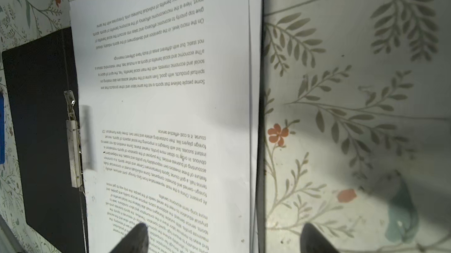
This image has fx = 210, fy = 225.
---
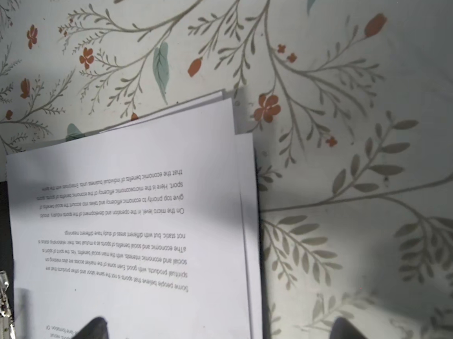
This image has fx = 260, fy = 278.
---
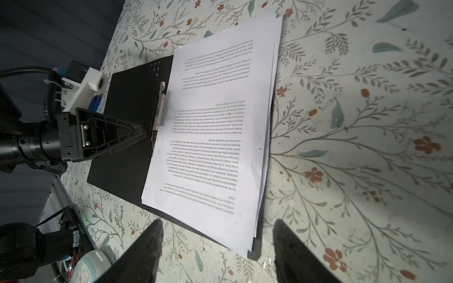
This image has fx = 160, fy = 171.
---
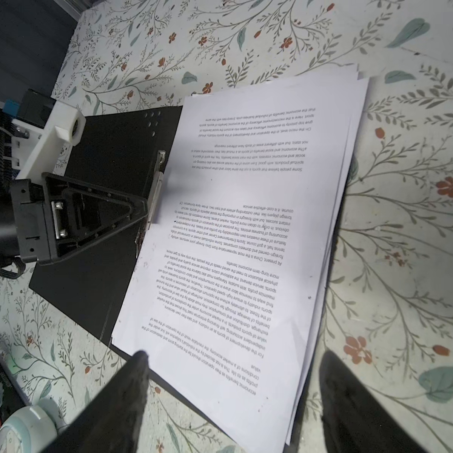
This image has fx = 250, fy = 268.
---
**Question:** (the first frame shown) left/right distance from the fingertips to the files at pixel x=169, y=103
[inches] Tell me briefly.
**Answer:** Probably 1.7 inches left.

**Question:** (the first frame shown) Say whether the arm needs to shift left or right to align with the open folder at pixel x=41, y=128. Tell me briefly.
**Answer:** Looks like left.

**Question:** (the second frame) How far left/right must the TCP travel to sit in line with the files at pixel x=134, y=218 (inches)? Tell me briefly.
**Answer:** Maybe 2.0 inches left.

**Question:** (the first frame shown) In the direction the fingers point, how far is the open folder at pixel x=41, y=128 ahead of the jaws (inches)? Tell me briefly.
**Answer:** 8.7 inches or so.

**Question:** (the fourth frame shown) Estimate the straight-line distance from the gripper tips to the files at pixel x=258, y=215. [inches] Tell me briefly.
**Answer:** 6.5 inches away.

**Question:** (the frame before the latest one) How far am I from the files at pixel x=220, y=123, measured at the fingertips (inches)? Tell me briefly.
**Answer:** approx 6.7 inches

